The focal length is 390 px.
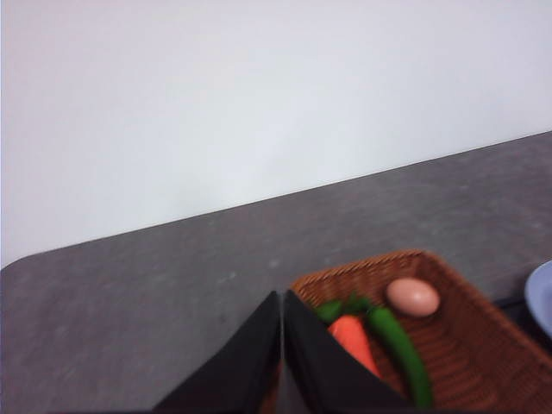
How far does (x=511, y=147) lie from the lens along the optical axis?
0.88 meters

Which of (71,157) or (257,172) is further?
(257,172)

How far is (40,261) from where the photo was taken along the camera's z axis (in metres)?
0.69

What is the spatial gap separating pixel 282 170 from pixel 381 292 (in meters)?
0.35

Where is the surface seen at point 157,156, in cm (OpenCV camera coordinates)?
(-22.1, -9.0, 69.3)

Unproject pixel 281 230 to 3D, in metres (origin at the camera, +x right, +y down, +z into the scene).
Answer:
(-0.002, 0.041, 0.691)

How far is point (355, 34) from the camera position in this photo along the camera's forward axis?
0.69 metres

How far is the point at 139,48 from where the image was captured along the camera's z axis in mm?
610

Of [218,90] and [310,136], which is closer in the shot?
[218,90]

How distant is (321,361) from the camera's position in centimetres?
8.0

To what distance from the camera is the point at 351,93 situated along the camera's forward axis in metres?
0.74

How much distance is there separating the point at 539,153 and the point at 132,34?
2.730 feet

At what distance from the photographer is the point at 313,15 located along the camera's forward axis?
2.160 feet

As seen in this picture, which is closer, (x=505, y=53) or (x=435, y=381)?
(x=435, y=381)

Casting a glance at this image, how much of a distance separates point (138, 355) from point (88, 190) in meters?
0.33

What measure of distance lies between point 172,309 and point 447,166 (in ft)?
2.06

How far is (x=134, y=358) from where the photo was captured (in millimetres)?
483

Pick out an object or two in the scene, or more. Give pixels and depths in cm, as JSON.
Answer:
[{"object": "brown wicker basket", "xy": [466, 344], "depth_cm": 42.3}]
